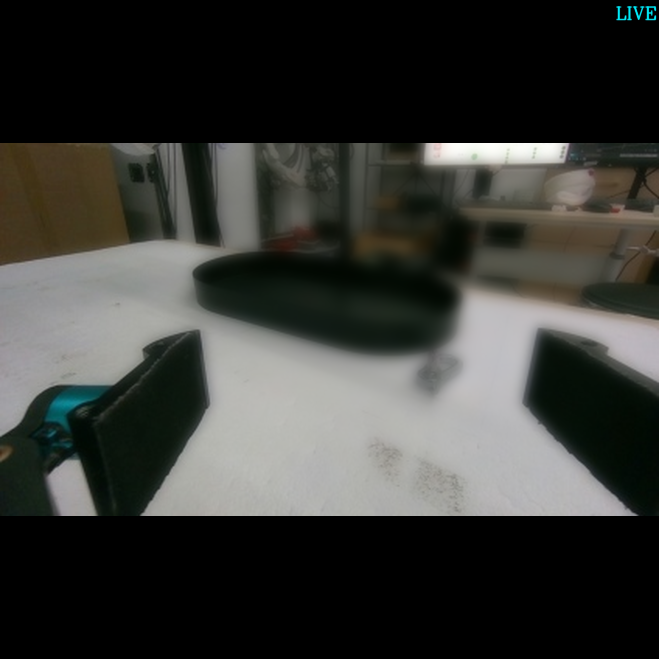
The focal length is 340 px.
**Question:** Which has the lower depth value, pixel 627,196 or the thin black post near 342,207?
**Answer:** The thin black post near 342,207

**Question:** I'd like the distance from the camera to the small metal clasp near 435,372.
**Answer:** ~0.23m

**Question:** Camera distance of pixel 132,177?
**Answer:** ~1.95m

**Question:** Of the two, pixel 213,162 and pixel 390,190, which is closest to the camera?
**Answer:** Pixel 213,162

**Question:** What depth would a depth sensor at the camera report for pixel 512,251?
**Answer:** ~1.62m

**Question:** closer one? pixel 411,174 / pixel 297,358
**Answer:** Pixel 297,358

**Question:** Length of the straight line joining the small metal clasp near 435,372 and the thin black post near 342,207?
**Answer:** ~0.22m

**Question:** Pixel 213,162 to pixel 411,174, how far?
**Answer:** ~2.13m

